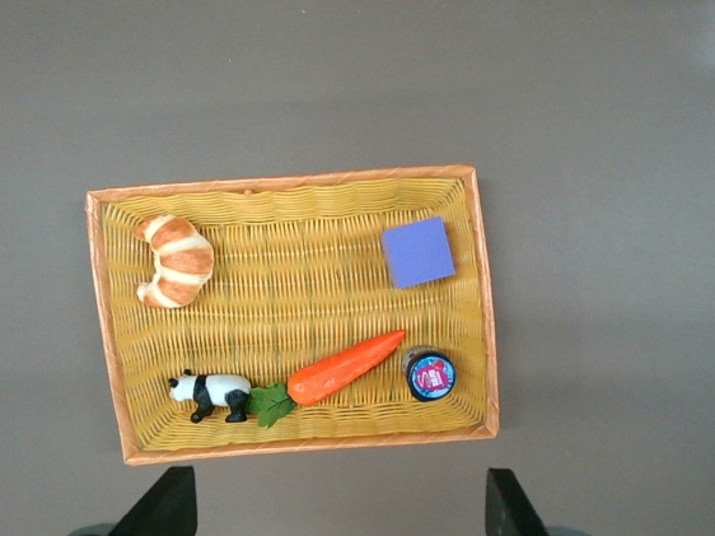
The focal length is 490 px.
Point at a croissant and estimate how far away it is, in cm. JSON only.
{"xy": [176, 260], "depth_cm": 50.8}
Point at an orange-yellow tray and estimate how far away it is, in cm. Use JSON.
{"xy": [112, 331], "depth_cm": 50.8}
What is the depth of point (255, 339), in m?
0.564
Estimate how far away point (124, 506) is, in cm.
57.3
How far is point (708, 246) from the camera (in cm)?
57.4
